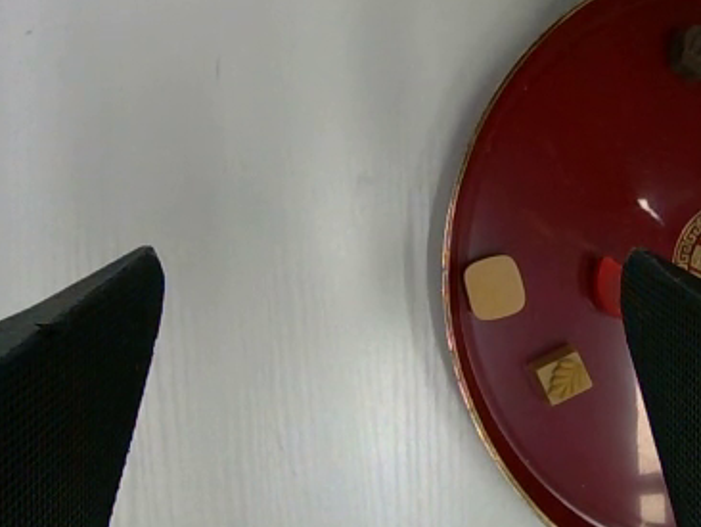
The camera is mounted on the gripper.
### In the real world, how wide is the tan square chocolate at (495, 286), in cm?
Just about 2.6 centimeters.

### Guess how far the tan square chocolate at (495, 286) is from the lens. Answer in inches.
Roughly 13.4 inches.

